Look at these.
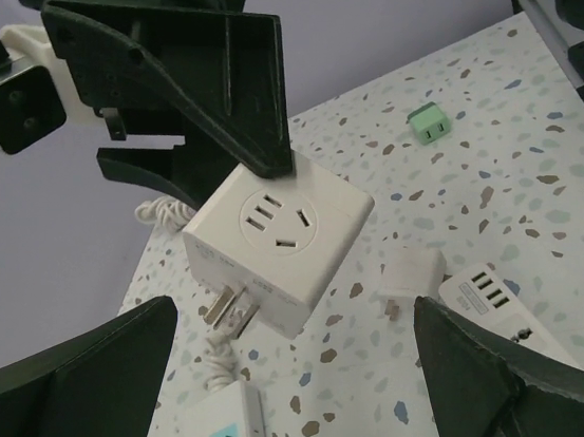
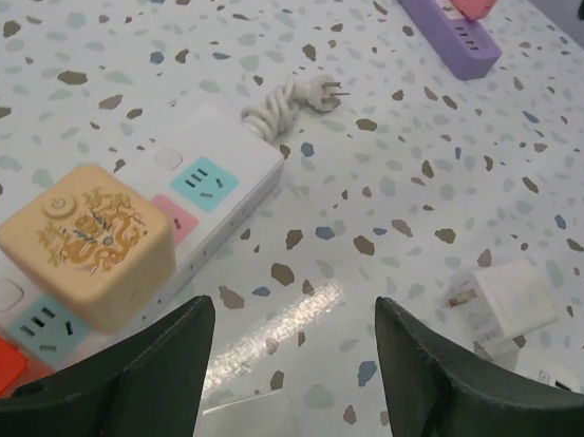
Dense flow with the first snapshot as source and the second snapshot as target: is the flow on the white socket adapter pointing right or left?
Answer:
right
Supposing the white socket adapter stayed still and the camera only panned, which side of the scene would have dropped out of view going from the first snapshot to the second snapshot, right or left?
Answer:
right
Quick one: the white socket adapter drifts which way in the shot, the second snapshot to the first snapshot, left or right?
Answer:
left
